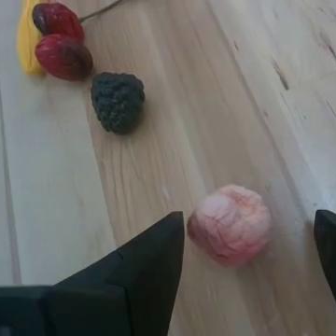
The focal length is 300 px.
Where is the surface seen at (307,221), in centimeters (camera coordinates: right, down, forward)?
(5.6, 2.2, 11.4)

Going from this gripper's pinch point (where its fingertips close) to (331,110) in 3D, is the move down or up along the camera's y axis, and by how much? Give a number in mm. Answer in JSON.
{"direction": "up", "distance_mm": 45}

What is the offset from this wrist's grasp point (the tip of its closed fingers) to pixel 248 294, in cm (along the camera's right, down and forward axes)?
(0.1, 3.0, 0.7)

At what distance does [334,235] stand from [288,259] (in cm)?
3.4

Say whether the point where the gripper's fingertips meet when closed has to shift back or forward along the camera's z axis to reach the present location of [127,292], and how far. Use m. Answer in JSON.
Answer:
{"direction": "back", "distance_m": 0.047}

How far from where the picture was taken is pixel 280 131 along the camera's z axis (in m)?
0.128

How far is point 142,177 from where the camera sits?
0.458 ft

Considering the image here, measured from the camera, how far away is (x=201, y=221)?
103mm

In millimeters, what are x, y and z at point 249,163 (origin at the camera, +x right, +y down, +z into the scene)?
(35, -2, 127)

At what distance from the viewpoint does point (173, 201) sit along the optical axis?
0.133 m

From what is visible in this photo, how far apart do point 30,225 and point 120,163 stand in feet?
0.160

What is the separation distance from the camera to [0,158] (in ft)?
0.541

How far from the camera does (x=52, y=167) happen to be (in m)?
0.154

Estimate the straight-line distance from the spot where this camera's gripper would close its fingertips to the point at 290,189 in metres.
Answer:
0.027

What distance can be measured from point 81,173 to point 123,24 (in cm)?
8.4

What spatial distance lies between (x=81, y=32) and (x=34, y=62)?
29mm

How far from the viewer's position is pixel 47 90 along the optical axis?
0.558ft

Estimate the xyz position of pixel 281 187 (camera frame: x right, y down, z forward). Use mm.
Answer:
(47, 8, 120)

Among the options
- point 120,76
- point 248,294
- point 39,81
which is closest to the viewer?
point 248,294

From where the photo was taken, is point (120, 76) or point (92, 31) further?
point (92, 31)

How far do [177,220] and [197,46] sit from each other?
9.6 cm

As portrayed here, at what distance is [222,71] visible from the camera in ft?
0.474

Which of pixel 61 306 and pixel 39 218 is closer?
pixel 61 306

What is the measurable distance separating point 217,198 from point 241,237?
16mm

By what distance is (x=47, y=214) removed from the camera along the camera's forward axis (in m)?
0.148

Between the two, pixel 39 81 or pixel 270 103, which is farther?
pixel 39 81

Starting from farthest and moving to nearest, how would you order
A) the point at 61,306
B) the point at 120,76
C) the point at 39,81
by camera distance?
the point at 39,81 > the point at 120,76 > the point at 61,306
